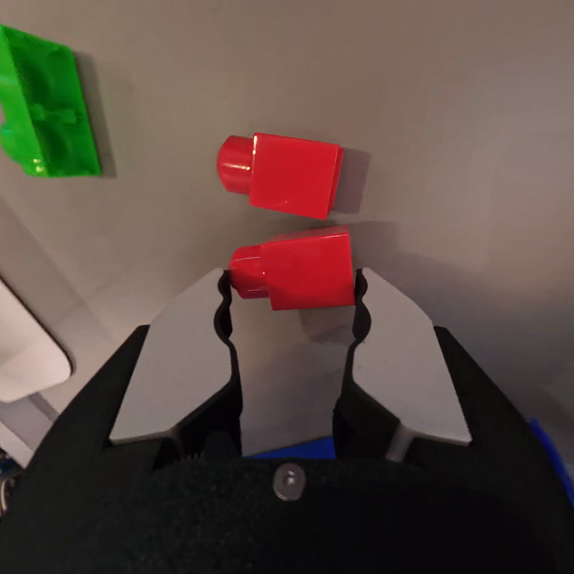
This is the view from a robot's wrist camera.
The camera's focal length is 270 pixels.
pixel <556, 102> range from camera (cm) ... 11.3
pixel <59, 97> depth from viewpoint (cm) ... 15.5
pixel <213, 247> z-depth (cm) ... 18.3
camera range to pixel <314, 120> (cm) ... 13.9
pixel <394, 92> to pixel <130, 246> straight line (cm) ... 18.7
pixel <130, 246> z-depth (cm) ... 19.9
